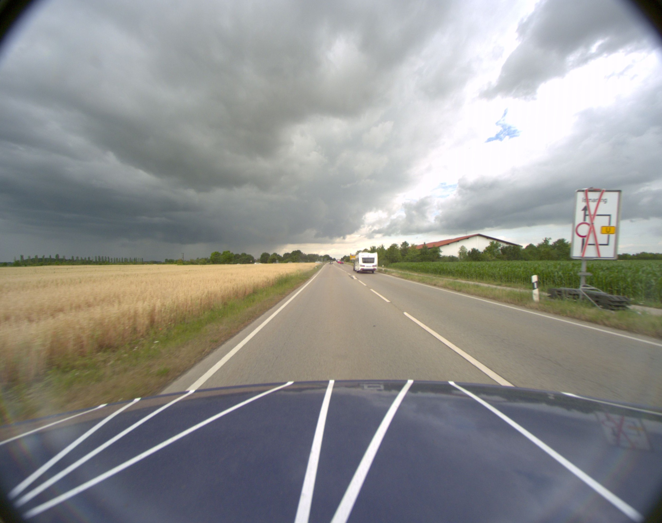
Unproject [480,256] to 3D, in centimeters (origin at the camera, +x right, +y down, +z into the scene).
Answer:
(4204, -229, 6581)

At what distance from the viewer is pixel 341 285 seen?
15934 millimetres

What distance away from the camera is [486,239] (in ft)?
241

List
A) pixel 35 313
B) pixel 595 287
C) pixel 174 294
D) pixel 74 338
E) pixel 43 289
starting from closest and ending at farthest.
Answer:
pixel 74 338
pixel 35 313
pixel 174 294
pixel 43 289
pixel 595 287

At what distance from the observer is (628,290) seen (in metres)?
10.6

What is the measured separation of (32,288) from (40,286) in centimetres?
52

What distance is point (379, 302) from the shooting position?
360 inches

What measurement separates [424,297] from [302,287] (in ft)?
25.9

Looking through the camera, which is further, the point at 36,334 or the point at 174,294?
the point at 174,294

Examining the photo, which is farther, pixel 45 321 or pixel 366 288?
pixel 366 288

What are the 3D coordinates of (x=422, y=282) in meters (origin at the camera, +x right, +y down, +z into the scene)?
(6.51, 1.32, 16.90)

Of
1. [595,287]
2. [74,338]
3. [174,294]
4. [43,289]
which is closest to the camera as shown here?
[74,338]

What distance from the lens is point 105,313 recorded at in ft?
17.9

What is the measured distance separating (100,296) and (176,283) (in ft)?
10.9

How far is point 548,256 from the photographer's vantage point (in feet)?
224

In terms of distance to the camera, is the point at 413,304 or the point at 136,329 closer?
the point at 136,329

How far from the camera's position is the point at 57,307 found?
208 inches

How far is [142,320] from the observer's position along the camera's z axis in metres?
4.71

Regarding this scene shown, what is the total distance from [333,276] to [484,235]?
68120mm

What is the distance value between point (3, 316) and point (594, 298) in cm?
1937

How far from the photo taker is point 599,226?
6783mm

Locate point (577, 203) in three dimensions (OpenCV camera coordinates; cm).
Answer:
(719, -176, 680)

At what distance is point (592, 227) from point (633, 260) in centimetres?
123
